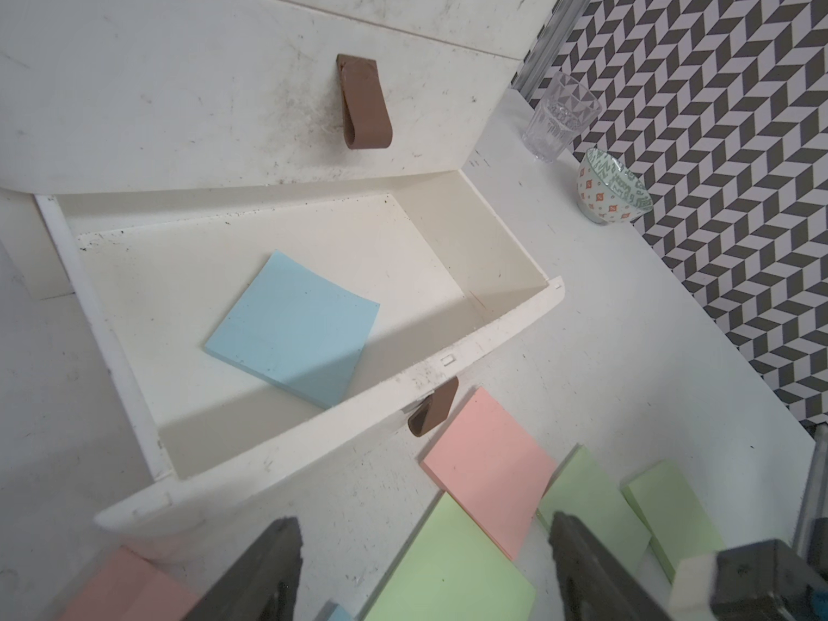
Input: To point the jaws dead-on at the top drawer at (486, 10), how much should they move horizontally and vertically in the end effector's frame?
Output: right 38 millimeters and up 135 millimeters
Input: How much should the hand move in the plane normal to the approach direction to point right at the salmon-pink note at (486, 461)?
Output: right 50 millimeters and down 104 millimeters
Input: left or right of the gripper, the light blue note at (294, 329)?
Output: left
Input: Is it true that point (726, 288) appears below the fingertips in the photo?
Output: no
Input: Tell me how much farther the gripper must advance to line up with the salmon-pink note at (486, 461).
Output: 117 millimeters
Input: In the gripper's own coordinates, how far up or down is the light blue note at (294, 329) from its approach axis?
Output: down 22 millimeters
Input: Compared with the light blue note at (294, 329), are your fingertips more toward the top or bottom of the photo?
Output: bottom
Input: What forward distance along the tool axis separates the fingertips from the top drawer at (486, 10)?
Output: 166 millimeters
